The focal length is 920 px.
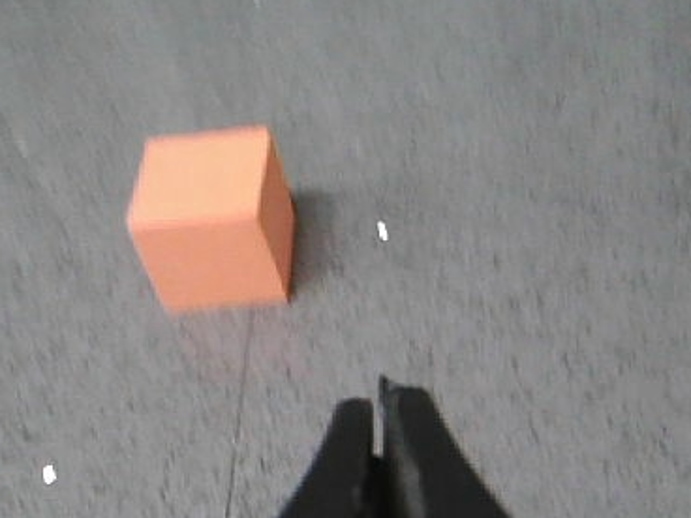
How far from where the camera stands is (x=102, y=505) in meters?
0.39

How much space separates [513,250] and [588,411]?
0.313ft

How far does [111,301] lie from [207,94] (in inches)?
6.58

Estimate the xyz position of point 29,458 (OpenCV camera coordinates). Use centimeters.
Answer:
(-13.6, 8.6, 41.0)

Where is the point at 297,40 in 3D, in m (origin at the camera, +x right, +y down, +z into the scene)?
(-0.031, -0.144, 0.602)

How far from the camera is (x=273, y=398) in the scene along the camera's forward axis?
0.41 metres

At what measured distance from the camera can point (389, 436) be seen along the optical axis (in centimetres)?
10.1

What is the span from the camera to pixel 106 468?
400 millimetres

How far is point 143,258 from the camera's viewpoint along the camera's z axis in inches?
16.76

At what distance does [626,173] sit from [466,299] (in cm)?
11.5

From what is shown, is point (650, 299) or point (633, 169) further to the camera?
point (633, 169)

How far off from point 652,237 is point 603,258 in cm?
2.7

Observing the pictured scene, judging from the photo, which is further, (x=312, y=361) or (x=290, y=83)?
(x=290, y=83)

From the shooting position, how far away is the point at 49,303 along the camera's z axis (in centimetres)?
47.3

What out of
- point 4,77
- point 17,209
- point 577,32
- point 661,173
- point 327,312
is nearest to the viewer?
point 327,312

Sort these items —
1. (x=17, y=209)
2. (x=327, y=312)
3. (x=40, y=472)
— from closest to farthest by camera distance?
(x=40, y=472) < (x=327, y=312) < (x=17, y=209)

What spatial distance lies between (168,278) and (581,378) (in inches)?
7.58

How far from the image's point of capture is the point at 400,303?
43.6 centimetres

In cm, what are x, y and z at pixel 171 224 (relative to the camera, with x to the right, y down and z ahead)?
(-7.7, -1.6, 41.1)

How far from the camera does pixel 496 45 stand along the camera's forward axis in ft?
1.85

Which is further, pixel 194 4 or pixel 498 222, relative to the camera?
pixel 194 4

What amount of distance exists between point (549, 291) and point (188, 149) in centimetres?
18.4

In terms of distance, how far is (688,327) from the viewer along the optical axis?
40.3cm
